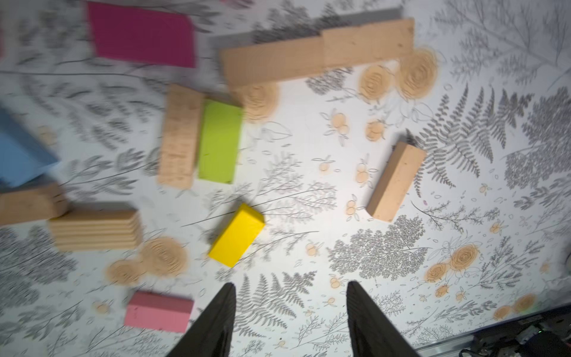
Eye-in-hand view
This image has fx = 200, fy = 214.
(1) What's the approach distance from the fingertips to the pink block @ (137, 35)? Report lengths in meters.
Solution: Approx. 0.093 meters
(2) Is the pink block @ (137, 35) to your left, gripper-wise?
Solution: Yes
